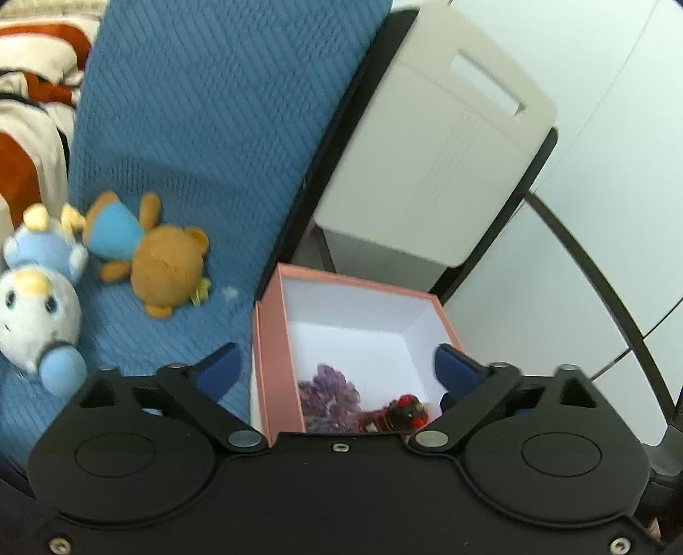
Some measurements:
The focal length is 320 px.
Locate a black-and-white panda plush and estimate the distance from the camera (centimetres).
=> This photo doesn't show any black-and-white panda plush.
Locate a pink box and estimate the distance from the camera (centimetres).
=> (277, 366), 36.8 cm
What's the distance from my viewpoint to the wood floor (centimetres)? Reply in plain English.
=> I don't see the wood floor anywhere in the frame.
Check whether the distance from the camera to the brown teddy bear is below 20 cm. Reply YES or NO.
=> NO
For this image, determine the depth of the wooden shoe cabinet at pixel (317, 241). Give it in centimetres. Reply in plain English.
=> I can't find the wooden shoe cabinet in this picture.
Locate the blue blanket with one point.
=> (205, 129)
